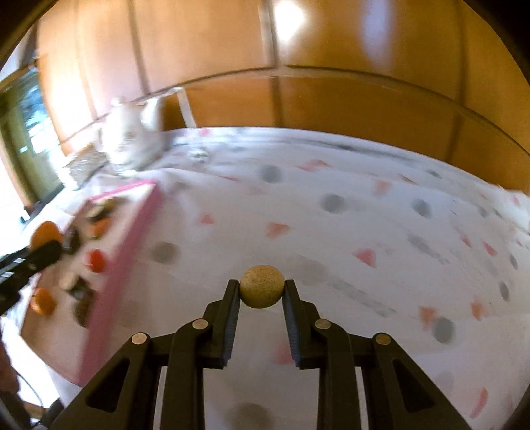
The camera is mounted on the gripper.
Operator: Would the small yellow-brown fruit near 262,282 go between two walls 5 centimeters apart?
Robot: yes
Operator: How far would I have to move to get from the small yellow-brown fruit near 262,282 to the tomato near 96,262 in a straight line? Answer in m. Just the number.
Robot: 0.212
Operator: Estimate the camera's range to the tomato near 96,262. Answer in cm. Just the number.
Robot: 18.4
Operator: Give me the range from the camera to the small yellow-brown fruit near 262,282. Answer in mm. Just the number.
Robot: 109
